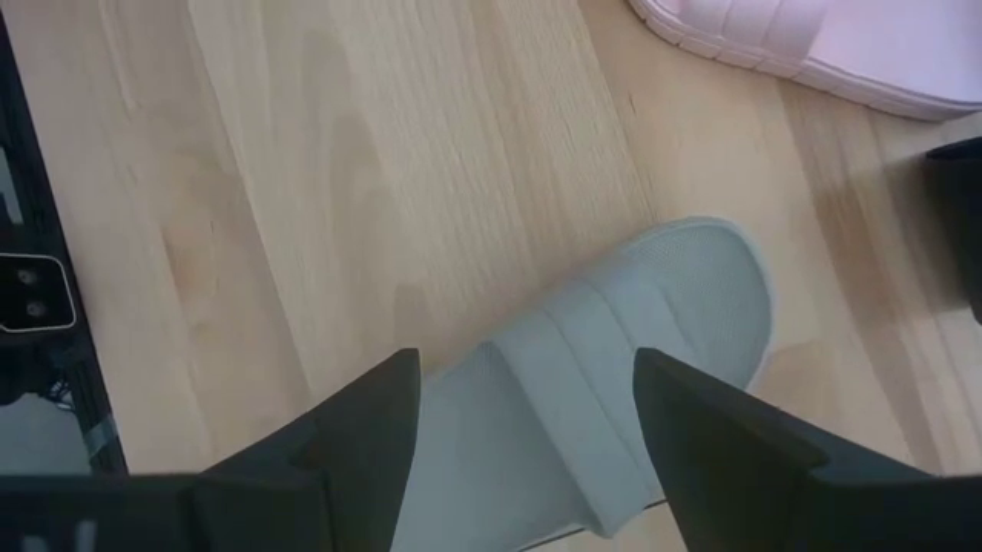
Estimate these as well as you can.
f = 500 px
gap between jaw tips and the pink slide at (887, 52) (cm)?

Something like 31.7 cm.

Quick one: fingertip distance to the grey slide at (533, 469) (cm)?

It measures 13.4 cm.

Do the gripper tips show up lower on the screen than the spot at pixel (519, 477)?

No.

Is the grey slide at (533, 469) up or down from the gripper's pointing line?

In the tool frame, pointing straight at the grey slide at (533, 469) requires the gripper to move down.

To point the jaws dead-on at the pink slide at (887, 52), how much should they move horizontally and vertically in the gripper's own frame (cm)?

It's 21.9 cm right and 7.8 cm up in the gripper's frame.

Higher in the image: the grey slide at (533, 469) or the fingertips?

In the image, the fingertips appear higher than the grey slide at (533, 469).

